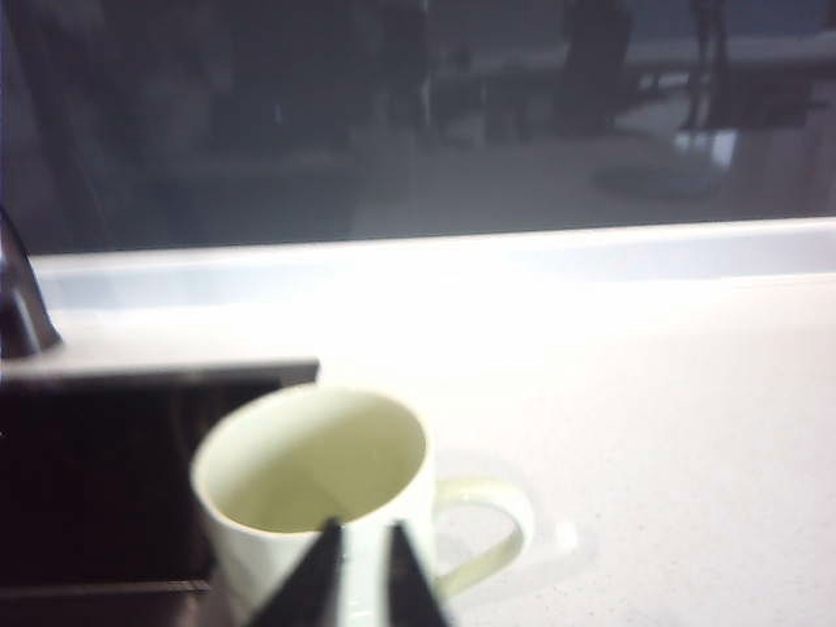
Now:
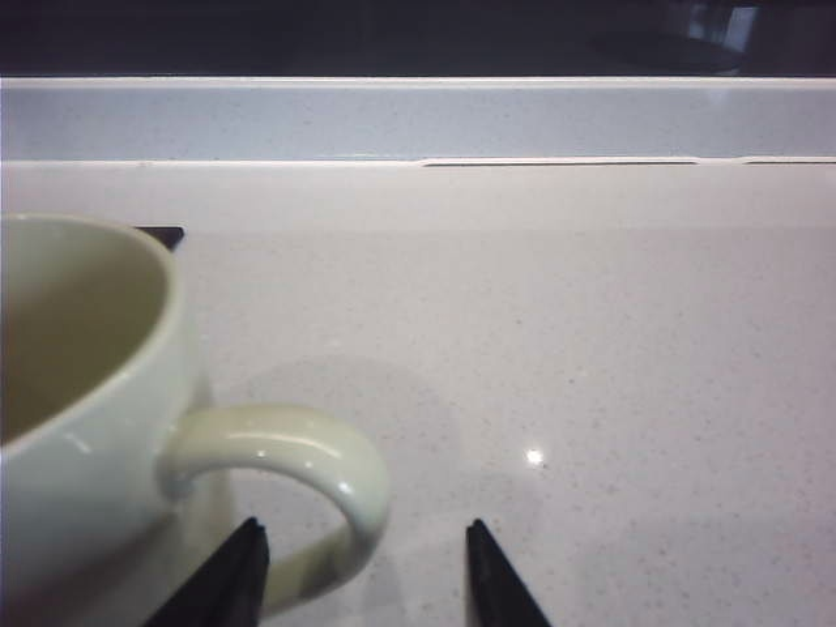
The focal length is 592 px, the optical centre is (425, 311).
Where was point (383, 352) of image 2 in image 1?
[480, 444]
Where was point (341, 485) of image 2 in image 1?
[519, 508]
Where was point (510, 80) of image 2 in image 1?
[539, 235]
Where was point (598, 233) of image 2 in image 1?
[616, 349]
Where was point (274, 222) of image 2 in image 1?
[381, 351]
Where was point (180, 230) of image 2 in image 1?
[318, 361]
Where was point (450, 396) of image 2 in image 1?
[530, 472]
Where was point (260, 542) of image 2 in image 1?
on the gripper
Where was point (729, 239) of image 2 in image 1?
[712, 351]
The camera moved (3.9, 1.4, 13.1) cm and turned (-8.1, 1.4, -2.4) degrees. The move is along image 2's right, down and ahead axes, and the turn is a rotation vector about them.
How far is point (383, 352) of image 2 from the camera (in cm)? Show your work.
Match in image 1: (480, 444)
Lens distortion: small
Corrected for the turn = (480, 444) rotated by (8.1, -1.4, 2.4) degrees = (461, 360)
Shift in x = 461 - 383 = 78 px
Pixels from centre = 461 - 425 = 36 px
Depth = (focal length × move right - pixels from centre × move ahead) / shift = (592 × 3.9 - 36 × 13.1) / 78 = (2308.8 - 471.6) / 78 = 1837.2 / 78 = 23.6 cm
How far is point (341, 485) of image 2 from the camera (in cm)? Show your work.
Match in image 1: (519, 508)
Lens distortion: small
Corrected for the turn = (519, 508) rotated by (8.1, -1.4, 2.4) degrees = (495, 421)
Shift in x = 495 - 341 = 154 px
Pixels from centre = 495 - 425 = 70 px
Depth = (focal length × move right - pixels from centre × move ahead) / shift = (592 × 3.9 - 70 × 13.1) / 154 = (2308.8 - 917) / 154 = 1391.8 / 154 = 9.0 cm
